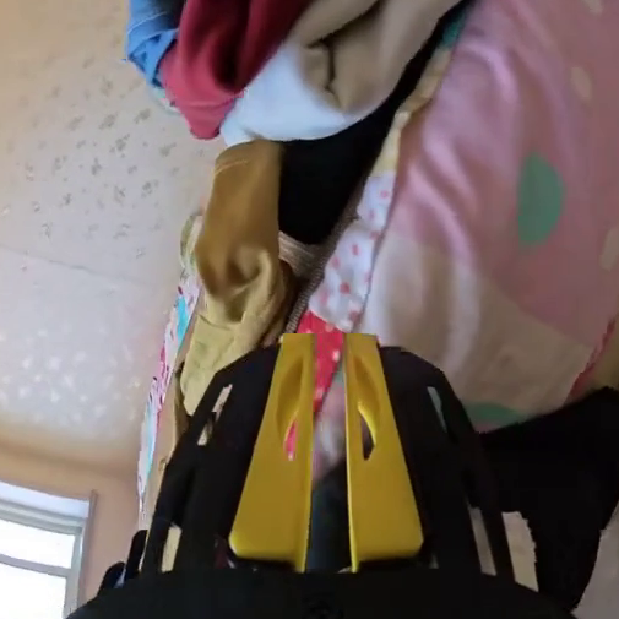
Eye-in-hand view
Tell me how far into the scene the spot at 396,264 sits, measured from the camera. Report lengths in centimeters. 21.2 centimeters.
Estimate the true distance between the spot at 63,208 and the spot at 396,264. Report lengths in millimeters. 2004 millimeters.
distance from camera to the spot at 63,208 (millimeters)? 1566 millimeters.
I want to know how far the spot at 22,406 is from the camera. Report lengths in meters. 1.758 meters.
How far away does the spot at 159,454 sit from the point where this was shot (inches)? 39.6 inches.
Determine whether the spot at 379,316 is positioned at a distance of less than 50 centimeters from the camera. Yes.
